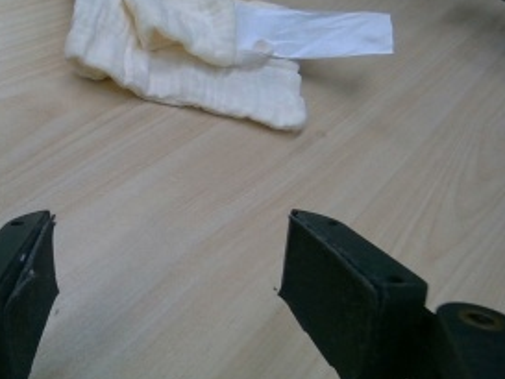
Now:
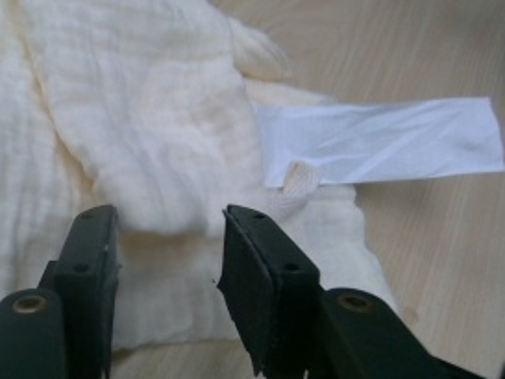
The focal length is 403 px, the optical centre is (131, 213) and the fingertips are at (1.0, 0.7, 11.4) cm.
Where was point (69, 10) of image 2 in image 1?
out of view
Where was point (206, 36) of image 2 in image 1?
out of view
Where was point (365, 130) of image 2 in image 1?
[307, 27]
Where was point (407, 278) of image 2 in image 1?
[325, 119]
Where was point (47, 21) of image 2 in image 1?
out of view
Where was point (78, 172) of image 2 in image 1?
[129, 16]
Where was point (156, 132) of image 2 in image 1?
[175, 6]
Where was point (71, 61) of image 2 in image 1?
out of view
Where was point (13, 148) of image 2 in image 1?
out of view
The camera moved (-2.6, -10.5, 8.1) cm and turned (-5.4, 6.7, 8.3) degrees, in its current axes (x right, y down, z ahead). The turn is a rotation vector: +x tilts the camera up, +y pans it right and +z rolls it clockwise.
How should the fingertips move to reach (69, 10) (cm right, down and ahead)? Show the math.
Same point in image 1: out of view, so can't triangulate
Estimated depth ≈ 13.5 cm
Right of the camera = (x - centre x) * depth / focal length = (69 - 131) * 13.5 / 403 = -2.1 cm
Down from the camera = (y - centre y) * depth / focal length = (10 - 213) * 13.5 / 403 = -6.8 cm
From the fingertips = (right, down, depth) - fingertips = (-2.1, -6.8, 13.5) - (1.0, 0.7, 11.4) = (-3.1, -7.5, 2.1) cm
Between the fingers? no
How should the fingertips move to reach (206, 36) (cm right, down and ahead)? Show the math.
Same point in image 1: out of view, so can't triangulate
Estimated depth ≈ 13.9 cm
Right of the camera = (x - centre x) * depth / focal length = (206 - 131) * 13.9 / 403 = 2.6 cm
Down from the camera = (y - centre y) * depth / focal length = (36 - 213) * 13.9 / 403 = -6.1 cm
From the fingertips = (right, down, depth) - fingertips = (2.6, -6.1, 13.9) - (1.0, 0.7, 11.4) = (1.6, -6.8, 2.5) cm
Between the fingers? no
